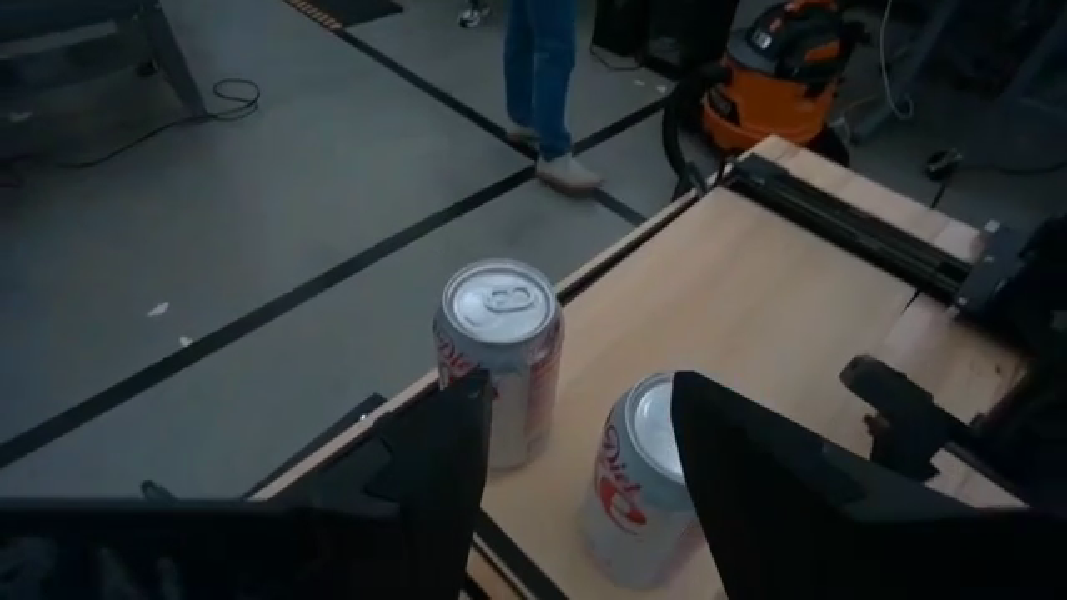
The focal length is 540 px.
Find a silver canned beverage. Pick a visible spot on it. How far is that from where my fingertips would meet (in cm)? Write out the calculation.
Where the fingertips would meet: at (587, 399), depth ≈ 11.0 cm
Silver canned beverage: at (497, 322), depth ≈ 24.8 cm
Ahead = object depth − fingertip depth = 24.8 − 11.0 = 13.8 cm
Right of the fingertips ≈ -2.8 cm
Down from the fingertips ≈ -1.1 cm
Straight-line distance = √(ahead² + right² + down²) = √(13.8² + (-2.8)² + (-1.1)²) = 14.1 cm
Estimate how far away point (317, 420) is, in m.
1.407
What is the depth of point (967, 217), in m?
2.252
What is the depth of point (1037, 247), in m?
0.571
